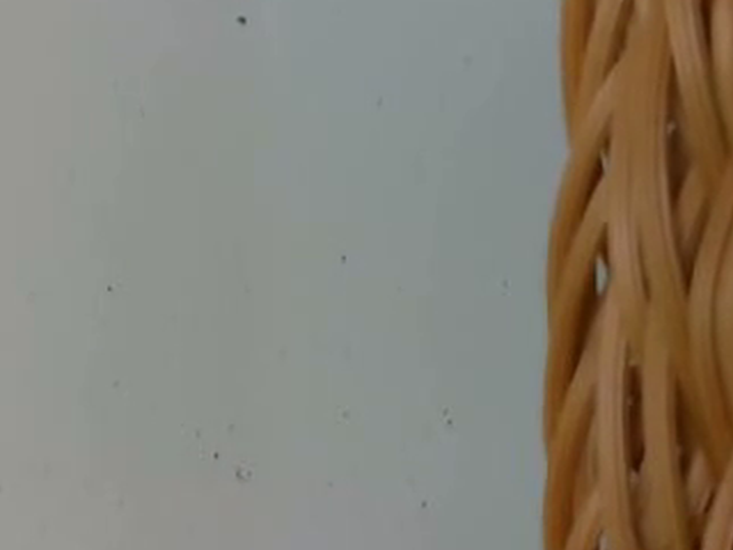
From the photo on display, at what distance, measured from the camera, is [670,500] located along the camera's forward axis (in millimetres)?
122

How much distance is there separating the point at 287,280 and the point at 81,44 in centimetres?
5.5

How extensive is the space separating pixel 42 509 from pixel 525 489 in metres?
0.10

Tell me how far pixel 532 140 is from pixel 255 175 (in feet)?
0.20

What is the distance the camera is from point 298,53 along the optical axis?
261 mm

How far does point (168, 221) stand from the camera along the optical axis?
24.7cm

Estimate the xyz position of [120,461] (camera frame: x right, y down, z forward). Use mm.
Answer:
(-43, 32, 241)

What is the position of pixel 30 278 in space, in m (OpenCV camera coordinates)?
(-0.056, 0.001, 0.234)

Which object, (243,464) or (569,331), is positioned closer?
(569,331)

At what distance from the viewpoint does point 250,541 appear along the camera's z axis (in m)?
0.25

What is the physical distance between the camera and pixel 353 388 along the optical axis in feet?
0.87

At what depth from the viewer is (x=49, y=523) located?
0.768 ft

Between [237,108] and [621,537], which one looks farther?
[237,108]

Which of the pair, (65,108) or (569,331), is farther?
(65,108)

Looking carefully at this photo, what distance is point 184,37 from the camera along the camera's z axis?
9.85 inches

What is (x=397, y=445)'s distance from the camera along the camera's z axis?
270 mm

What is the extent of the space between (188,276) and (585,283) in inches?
4.93

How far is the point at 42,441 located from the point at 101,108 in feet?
0.19

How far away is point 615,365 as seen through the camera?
0.13m

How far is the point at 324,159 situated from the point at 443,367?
0.155 feet

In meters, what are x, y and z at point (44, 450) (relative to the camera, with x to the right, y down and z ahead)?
(-0.054, 0.030, 0.234)
